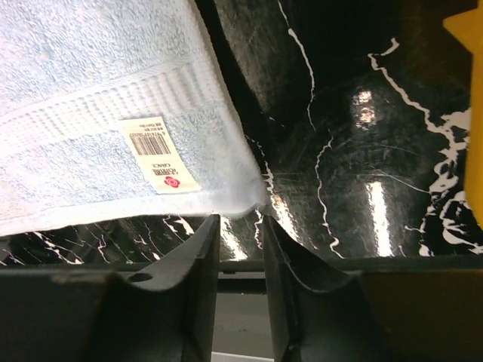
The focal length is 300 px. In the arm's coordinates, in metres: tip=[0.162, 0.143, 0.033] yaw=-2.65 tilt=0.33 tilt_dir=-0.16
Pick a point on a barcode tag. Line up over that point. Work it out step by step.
Barcode tag: at (152, 145)
Spot straight below the gripper: (250, 197)
Error right in the picture ≈ -0.052 m
Error up in the picture ≈ 0.029 m
Picture right, in the arm's axes = (cos(yaw), sin(yaw)) = (cos(-2.65), sin(-2.65)) = (-0.882, -0.472)
Picture up, in the arm's axes = (-sin(yaw), cos(yaw)) = (0.472, -0.882)
Move = error right × picture right + error up × picture up = -0.052 × (-0.882, -0.472) + 0.029 × (0.472, -0.882) = (0.060, -0.001) m
Target = tip + move = (0.162, 0.143) + (0.060, -0.001) = (0.222, 0.142) m
Distance to move = √(0.060² + (-0.001)²) = 0.060 m
Lined up before moving (within 0.02 m)? 0.060 ≥ 0.02, so no
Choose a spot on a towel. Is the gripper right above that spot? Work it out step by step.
Towel: at (113, 88)
Spot straight below the gripper: (250, 197)
Error right in the picture ≈ -0.065 m
Error up in the picture ≈ 0.059 m
Picture right, in the arm's axes = (cos(yaw), sin(yaw)) = (cos(-2.65), sin(-2.65)) = (-0.882, -0.472)
Picture up, in the arm's axes = (-sin(yaw), cos(yaw)) = (0.472, -0.882)
Move = error right × picture right + error up × picture up = -0.065 × (-0.882, -0.472) + 0.059 × (0.472, -0.882) = (0.085, -0.021) m
Target = tip + move = (0.162, 0.143) + (0.085, -0.021) = (0.247, 0.122) m
Distance to move = √(0.085² + (-0.021)²) = 0.088 m
Lined up (within 0.02 m)? 0.088 ≥ 0.02, so no
